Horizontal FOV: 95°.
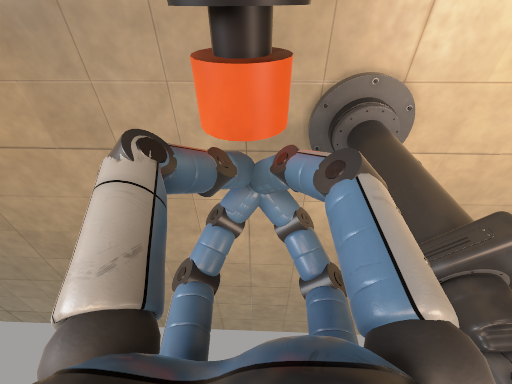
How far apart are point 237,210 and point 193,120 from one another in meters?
1.15

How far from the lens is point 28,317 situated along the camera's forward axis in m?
2.78

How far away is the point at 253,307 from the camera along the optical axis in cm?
241.2

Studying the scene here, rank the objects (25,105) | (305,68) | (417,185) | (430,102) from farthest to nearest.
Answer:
(25,105), (430,102), (305,68), (417,185)

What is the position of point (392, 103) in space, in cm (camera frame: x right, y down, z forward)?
(60.4, -39.2, 104.3)

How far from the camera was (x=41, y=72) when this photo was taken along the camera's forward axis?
1.06 meters

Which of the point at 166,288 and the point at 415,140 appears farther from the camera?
the point at 166,288

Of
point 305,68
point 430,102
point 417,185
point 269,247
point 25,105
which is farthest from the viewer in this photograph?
point 269,247

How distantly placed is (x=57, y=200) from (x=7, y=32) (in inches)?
38.13

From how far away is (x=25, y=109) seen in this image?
116.9 centimetres

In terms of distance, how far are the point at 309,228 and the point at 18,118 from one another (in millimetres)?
1687

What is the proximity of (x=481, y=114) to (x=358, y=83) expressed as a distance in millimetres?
640

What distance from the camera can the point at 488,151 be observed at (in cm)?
122.2

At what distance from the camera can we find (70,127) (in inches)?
48.10

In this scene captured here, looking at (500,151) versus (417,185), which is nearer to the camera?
(417,185)

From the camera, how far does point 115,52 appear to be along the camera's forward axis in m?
1.00

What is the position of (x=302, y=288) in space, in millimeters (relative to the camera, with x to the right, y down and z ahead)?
(23, 48, 118)

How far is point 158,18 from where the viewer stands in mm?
917

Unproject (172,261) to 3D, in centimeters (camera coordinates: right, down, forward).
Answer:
(-69.1, 57.5, 194.9)

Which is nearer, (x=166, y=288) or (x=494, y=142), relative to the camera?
(x=494, y=142)

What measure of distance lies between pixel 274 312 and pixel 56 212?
2.10 metres

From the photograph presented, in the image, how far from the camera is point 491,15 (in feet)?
2.87

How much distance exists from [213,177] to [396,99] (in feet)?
3.94
